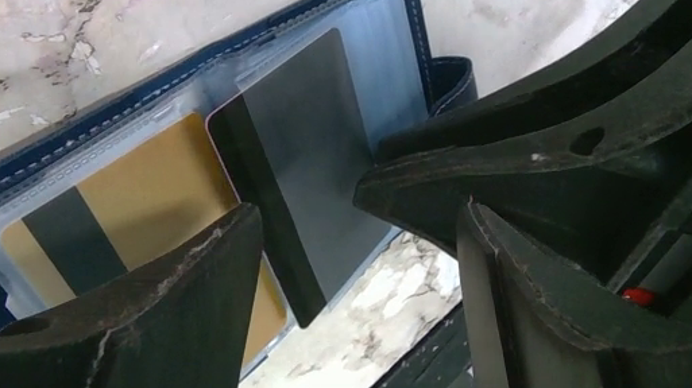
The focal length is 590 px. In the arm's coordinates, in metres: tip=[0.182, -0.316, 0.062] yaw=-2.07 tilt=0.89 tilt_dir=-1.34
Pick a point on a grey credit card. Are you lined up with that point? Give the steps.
Grey credit card: at (286, 130)
Where the gripper would land if it went straight down: (281, 177)
Gap right in the picture ≈ 0.004 m
Gap up in the picture ≈ 0.014 m
Picture right, in the arm's axes = (cos(yaw), sin(yaw)) = (cos(-2.07), sin(-2.07)) = (-0.479, -0.878)
Picture up, in the arm's axes = (-sin(yaw), cos(yaw)) = (0.878, -0.479)
Move = gap right · picture right + gap up · picture up = 0.004 · (-0.479, -0.878) + 0.014 · (0.878, -0.479) = (0.010, -0.010) m
New position = tip + move = (0.182, -0.316) + (0.010, -0.010) = (0.192, -0.326) m
Length of the move = √(0.010² + (-0.010)²) = 0.014 m
Lined up (within 0.02 m)? 0.014 < 0.02, so yes
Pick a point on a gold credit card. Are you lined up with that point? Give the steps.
Gold credit card: at (147, 202)
Where the gripper would land if it went straight down: (281, 177)
Gap right in the picture ≈ -0.038 m
Gap up in the picture ≈ 0.003 m
Picture right, in the arm's axes = (cos(yaw), sin(yaw)) = (cos(-2.07), sin(-2.07)) = (-0.479, -0.878)
Picture up, in the arm's axes = (-sin(yaw), cos(yaw)) = (0.878, -0.479)
Move = gap right · picture right + gap up · picture up = -0.038 · (-0.479, -0.878) + 0.003 · (0.878, -0.479) = (0.021, 0.032) m
New position = tip + move = (0.182, -0.316) + (0.021, 0.032) = (0.203, -0.284) m
Length of the move = √(0.021² + 0.032²) = 0.038 m
Lined up (within 0.02 m)? 0.038 ≥ 0.02, so no
